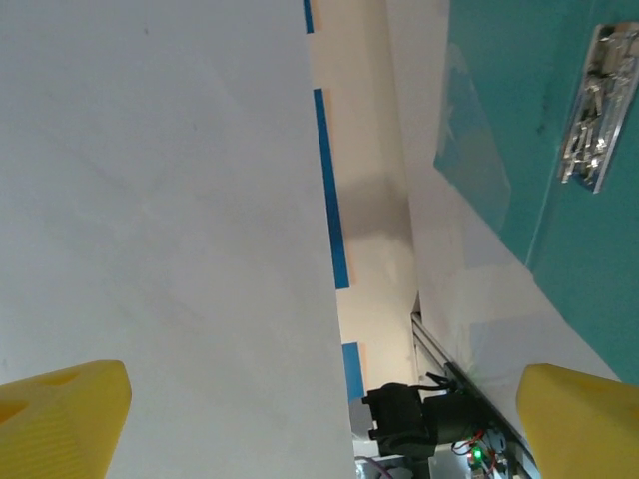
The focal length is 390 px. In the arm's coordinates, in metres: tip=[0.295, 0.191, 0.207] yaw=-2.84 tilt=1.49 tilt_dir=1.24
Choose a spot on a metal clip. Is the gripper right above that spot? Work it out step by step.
Metal clip: at (611, 69)
Going straight down, the gripper lands: right of the image
Offset right in the image ≈ -0.134 m
Offset up in the image ≈ -0.113 m
Image right, in the arm's axes = (cos(yaw), sin(yaw)) = (cos(-2.84), sin(-2.84)) = (-0.955, -0.297)
Image up, in the arm's axes = (-sin(yaw), cos(yaw)) = (0.297, -0.955)
Move = offset right * image right + offset up * image up = -0.134 * (-0.955, -0.297) + (-0.113) * (0.297, -0.955) = (0.094, 0.148) m
Goal = tip + move = (0.295, 0.191) + (0.094, 0.148) = (0.389, 0.339) m
Length of the move = sqrt(0.094^2 + 0.148^2) = 0.175 m
Lined up (within 0.02 m)? 0.175 >= 0.02, so no
